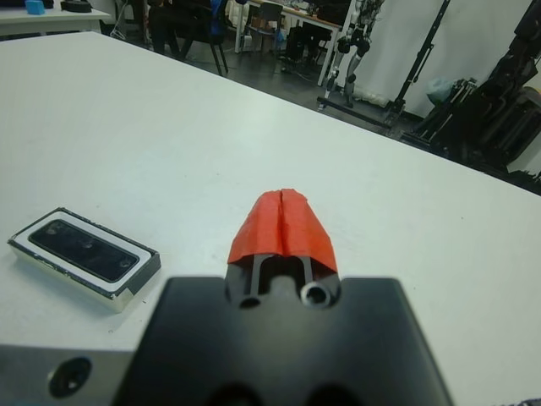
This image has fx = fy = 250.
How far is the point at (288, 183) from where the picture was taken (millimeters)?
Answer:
Approx. 368 mm
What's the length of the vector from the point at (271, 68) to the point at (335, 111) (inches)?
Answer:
Approx. 53.2 in
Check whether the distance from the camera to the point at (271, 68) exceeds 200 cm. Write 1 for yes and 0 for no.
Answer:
1
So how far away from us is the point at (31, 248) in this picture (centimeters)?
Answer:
Approx. 19.2 cm
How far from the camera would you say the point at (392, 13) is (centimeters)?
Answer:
Approx. 268.0 cm
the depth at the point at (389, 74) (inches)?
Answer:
Approx. 117.5 in
